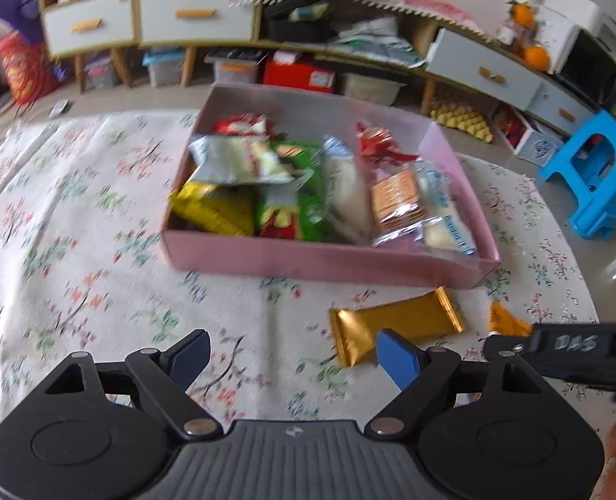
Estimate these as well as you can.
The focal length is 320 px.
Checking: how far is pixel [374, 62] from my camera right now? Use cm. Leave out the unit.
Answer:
84.0
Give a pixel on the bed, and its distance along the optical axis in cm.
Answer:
no bed visible
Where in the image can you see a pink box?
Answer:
[320, 264]
